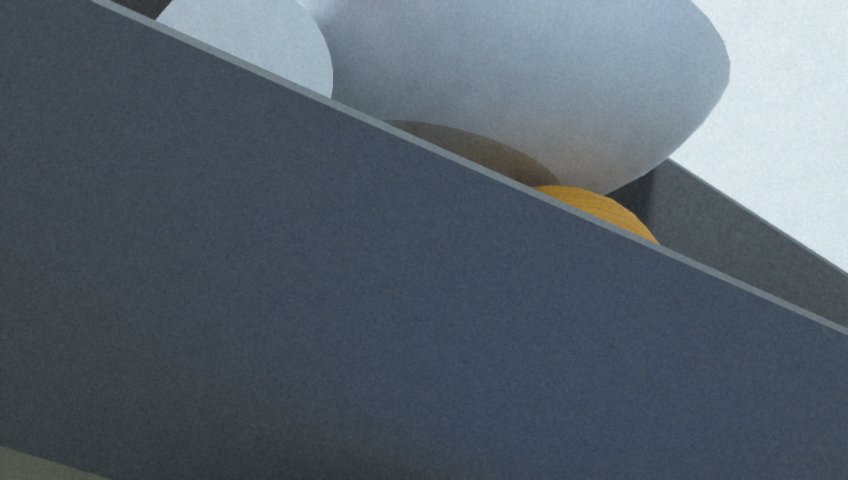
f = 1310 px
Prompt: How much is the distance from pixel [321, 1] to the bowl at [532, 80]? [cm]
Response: A straight line from pixel [321, 1] to the bowl at [532, 80] would be 6 cm long.

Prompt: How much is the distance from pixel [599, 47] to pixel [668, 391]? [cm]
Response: A straight line from pixel [599, 47] to pixel [668, 391] would be 10 cm long.

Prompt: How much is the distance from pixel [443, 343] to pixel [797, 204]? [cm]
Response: A straight line from pixel [443, 343] to pixel [797, 204] would be 305 cm long.

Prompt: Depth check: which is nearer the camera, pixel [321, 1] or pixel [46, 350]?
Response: Comparing how far pixel [321, 1] and pixel [46, 350] are from the camera, the nearer is pixel [46, 350].

